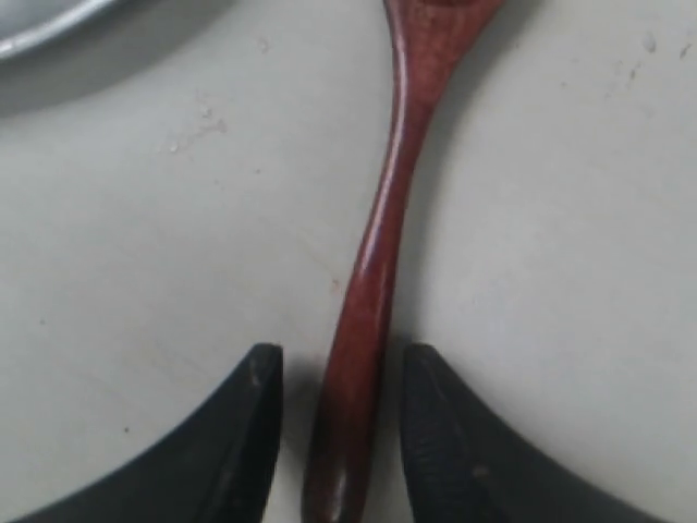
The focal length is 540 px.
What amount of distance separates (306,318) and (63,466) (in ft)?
0.224

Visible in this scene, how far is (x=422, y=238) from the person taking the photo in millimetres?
133

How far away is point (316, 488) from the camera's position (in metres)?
0.119

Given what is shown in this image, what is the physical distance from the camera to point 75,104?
0.448ft

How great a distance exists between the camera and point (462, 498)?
7.0cm

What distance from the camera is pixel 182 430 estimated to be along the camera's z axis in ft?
0.265

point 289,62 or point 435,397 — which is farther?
point 289,62

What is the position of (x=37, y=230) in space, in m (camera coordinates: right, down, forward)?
(-0.077, -0.002, 0.135)

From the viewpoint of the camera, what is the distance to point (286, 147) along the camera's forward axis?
135 millimetres

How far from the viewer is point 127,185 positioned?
0.135 meters

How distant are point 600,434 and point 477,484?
0.077 metres

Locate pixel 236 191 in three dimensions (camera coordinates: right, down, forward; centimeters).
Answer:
(-2.8, -1.2, 13.4)

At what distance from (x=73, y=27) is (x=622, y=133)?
133 millimetres

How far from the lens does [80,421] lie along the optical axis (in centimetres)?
13.1

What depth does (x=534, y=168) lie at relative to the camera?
0.437 feet

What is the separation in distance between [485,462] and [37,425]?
111 mm

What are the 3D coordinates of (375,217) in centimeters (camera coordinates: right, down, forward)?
(0.7, -0.5, 12.4)

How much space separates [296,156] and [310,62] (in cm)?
2.4

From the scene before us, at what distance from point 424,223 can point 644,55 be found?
0.227ft

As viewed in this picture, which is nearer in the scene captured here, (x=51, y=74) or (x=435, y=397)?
(x=435, y=397)
